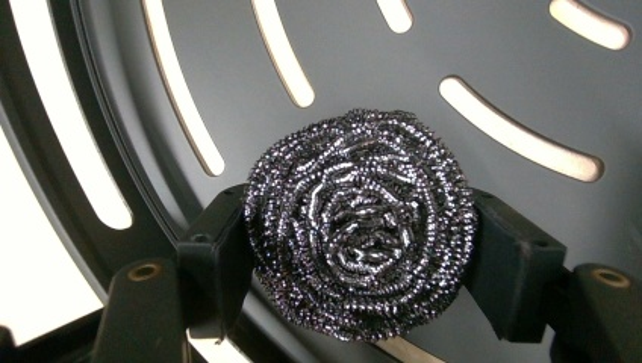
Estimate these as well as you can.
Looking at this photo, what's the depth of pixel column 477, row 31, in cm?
10.8cm
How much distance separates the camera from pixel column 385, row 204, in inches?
2.5in
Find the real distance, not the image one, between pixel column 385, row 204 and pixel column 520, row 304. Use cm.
3.3cm
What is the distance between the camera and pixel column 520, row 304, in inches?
2.5in
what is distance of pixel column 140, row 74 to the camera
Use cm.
12.2cm
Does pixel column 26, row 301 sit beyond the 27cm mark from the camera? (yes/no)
no
